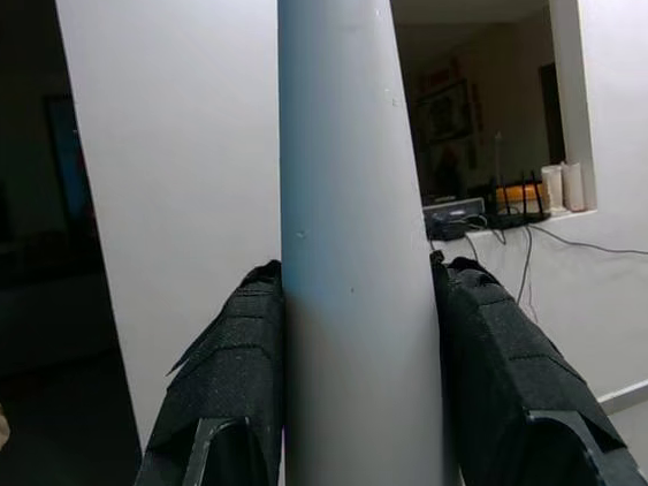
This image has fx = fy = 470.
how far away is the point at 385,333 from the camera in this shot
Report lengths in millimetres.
82 mm.
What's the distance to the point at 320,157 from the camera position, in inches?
3.5 in.
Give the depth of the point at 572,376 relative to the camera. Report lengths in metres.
0.065 m.
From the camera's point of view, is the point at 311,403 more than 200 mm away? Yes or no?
No.
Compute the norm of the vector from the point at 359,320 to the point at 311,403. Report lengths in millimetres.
17 mm.
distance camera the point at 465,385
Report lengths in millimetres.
76 mm.
